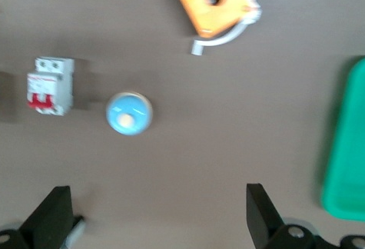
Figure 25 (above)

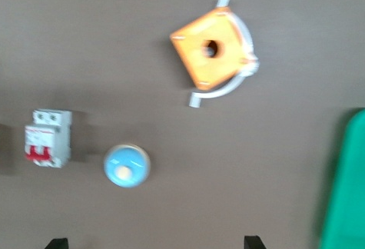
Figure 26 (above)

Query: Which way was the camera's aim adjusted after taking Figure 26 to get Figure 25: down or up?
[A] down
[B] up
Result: [A]
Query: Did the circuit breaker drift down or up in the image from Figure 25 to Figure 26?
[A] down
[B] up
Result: [A]
